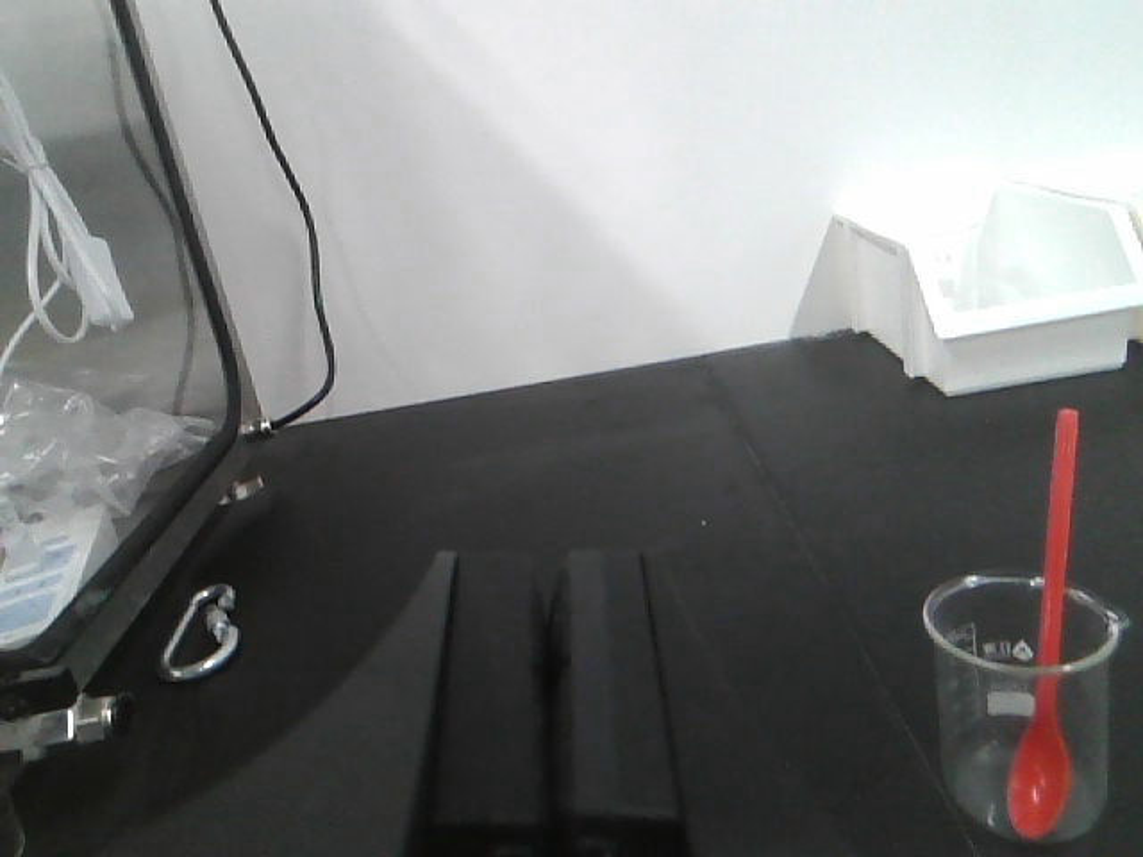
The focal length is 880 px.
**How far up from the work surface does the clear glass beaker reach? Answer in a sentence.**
The clear glass beaker rises 0.070 m from the work surface.

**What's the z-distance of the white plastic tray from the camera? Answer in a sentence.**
The distance between the camera and the white plastic tray comes out to 0.724 m.

